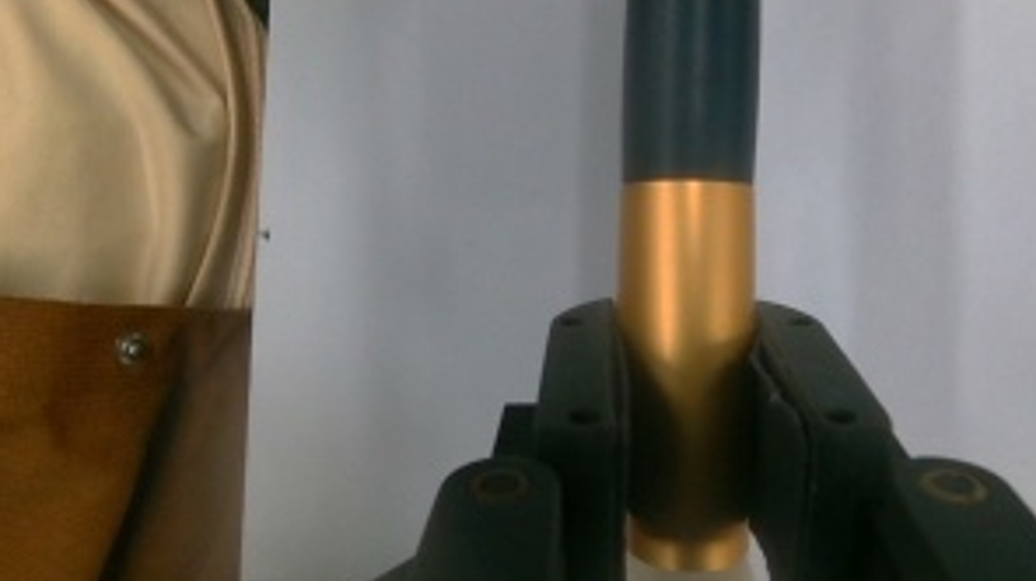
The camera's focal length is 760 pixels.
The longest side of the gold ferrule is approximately 4 centimeters.
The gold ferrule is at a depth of 8 centimeters.
